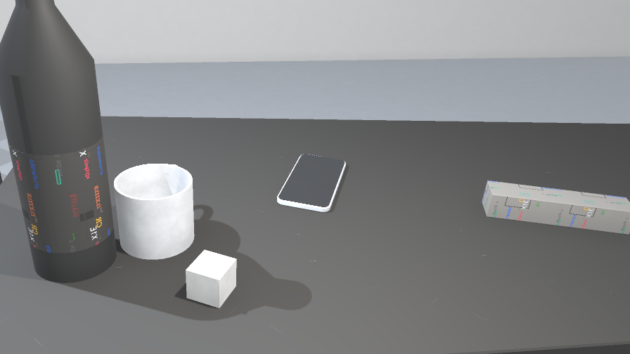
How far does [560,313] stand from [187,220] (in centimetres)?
44.2

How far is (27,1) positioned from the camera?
46.7 cm

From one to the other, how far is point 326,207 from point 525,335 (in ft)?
0.993

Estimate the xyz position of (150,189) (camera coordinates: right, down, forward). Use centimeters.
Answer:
(-20.9, 1.6, 67.6)

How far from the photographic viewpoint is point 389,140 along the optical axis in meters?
0.989

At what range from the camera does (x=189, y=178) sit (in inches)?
25.24

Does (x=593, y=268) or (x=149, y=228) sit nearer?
(x=149, y=228)

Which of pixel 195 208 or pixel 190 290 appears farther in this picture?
pixel 195 208

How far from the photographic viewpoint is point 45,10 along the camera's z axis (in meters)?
0.475

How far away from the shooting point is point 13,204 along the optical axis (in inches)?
27.76

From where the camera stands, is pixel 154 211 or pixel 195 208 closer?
pixel 154 211

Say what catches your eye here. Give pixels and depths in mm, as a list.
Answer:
- box (557,207): 756 mm
- phone (312,183): 804 mm
- cube (211,278): 548 mm
- mug (157,217): 601 mm

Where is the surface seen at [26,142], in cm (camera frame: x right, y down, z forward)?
(-27.1, -3.3, 50.0)

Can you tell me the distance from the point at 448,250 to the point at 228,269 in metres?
0.295

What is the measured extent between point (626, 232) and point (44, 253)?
75.7 cm

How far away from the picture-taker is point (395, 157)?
92.7 cm

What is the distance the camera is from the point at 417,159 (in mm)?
929

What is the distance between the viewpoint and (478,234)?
2.399ft
